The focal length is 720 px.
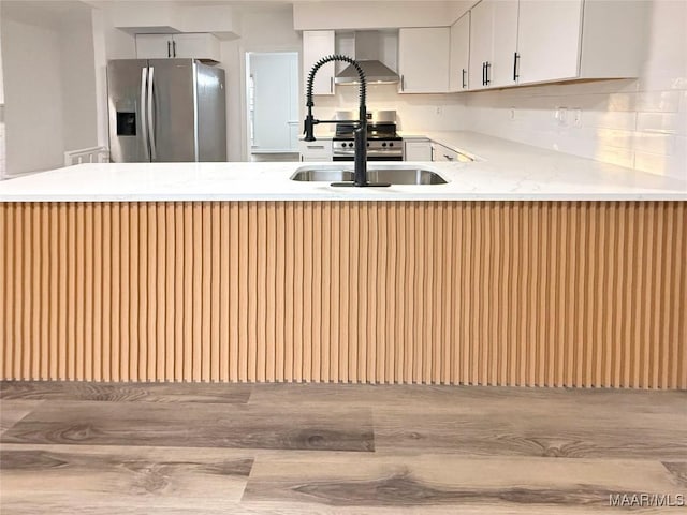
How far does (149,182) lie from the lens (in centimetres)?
289

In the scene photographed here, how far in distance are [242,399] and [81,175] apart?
51.2 inches

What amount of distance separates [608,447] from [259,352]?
1.32m

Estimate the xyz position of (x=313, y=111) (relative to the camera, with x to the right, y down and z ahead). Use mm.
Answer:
(-307, -1526, 7492)

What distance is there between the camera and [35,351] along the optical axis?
286 centimetres

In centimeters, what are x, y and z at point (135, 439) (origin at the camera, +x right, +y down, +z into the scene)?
(-69, 60, 238)

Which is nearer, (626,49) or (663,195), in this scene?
(663,195)

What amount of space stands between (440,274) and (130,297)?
3.99 feet

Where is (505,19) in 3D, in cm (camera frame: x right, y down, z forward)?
(102, -151, 456)

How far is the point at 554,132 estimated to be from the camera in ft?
14.8

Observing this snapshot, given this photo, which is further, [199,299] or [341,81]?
[341,81]

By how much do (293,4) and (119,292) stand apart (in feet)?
16.0

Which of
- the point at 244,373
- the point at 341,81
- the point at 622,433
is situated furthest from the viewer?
the point at 341,81

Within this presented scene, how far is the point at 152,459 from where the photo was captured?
2.24 meters

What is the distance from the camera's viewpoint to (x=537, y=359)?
2.81m

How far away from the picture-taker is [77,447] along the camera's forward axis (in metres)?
2.32

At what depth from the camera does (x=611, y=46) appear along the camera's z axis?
3199 millimetres

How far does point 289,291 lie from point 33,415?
1023 mm

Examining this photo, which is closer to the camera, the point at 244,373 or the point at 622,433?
the point at 622,433

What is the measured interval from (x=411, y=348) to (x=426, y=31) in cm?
484

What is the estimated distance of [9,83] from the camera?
6902mm

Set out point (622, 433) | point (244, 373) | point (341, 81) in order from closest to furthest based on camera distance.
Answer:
point (622, 433), point (244, 373), point (341, 81)

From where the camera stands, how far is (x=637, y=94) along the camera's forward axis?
3311 mm
